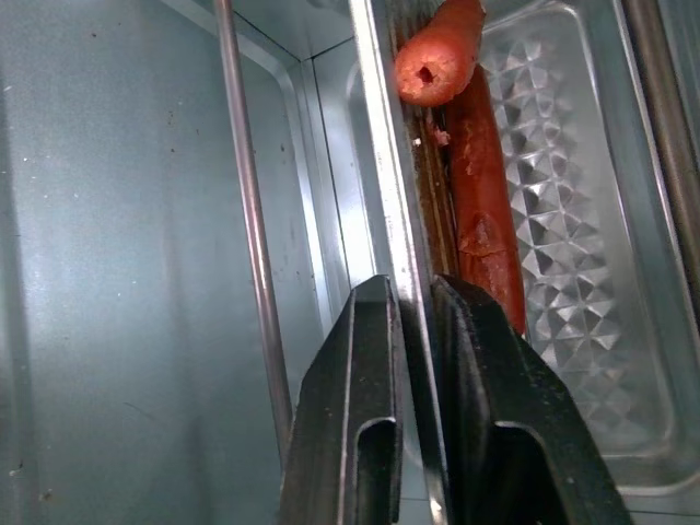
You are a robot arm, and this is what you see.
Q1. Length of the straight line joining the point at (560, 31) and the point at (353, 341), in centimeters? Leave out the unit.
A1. 19.8

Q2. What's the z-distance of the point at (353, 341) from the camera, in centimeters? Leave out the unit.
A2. 7.2

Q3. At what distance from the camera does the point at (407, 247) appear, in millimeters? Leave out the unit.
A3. 88

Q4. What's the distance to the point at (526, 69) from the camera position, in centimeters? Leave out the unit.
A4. 20.3

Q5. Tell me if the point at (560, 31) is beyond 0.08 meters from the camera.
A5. yes

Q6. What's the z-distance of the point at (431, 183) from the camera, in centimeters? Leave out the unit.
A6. 11.4

